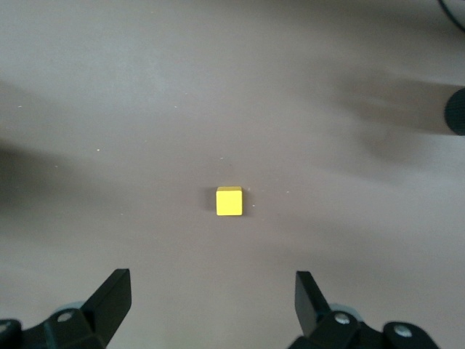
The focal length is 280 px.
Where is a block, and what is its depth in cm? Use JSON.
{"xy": [228, 196], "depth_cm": 55.3}
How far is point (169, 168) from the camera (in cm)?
60.1
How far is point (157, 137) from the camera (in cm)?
59.4
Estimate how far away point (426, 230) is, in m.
0.59
